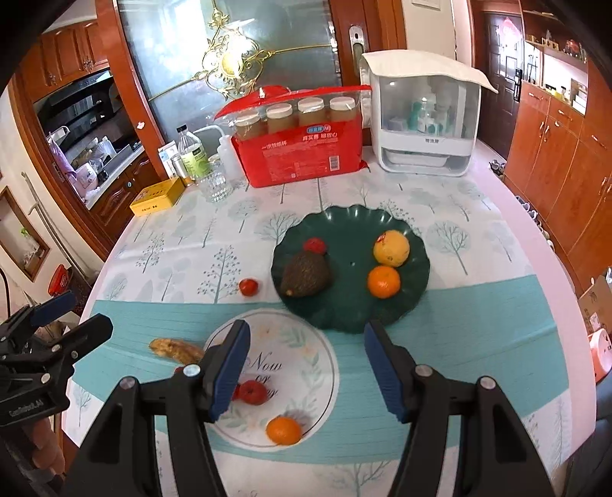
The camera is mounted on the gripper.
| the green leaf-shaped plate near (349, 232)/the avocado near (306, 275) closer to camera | avocado |
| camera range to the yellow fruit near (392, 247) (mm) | 315 |
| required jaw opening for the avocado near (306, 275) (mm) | 64 |
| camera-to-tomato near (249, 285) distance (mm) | 348 |
